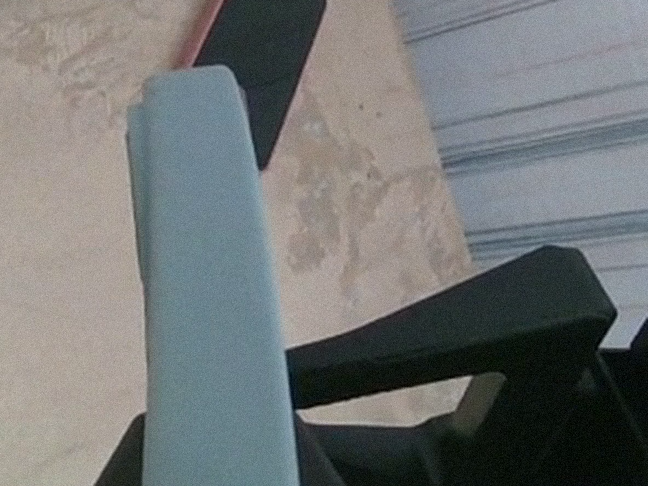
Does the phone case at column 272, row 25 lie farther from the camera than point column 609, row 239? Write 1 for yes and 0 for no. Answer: 0
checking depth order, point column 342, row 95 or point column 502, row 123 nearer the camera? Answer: point column 342, row 95
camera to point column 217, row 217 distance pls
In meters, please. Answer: around 0.081 m
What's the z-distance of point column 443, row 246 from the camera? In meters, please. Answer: around 0.632 m
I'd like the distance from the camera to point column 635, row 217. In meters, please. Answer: around 0.675 m
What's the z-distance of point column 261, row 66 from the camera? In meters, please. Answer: around 0.448 m
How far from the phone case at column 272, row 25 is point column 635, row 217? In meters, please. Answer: around 0.350 m
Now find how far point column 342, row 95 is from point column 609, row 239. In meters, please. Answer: around 0.271 m
